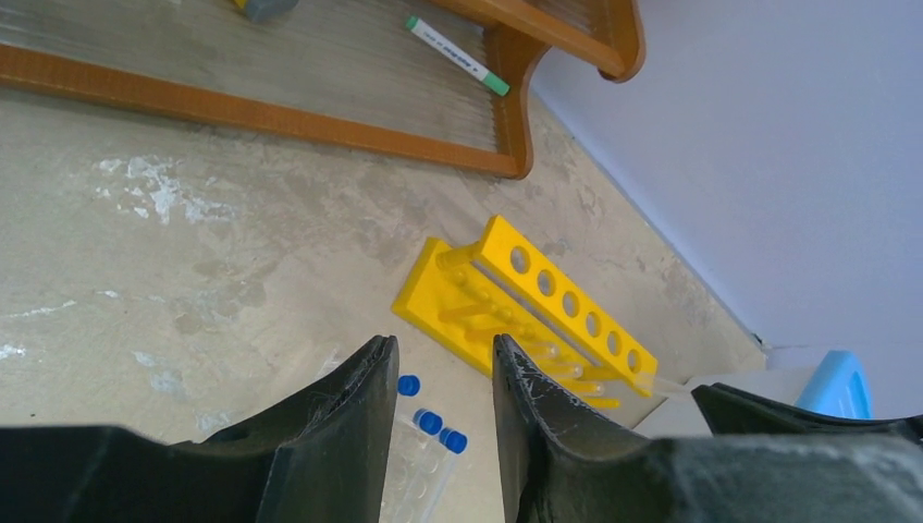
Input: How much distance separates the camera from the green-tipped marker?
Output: About 42.2 centimeters
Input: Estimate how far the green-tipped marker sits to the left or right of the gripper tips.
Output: Left by 3.7 centimeters
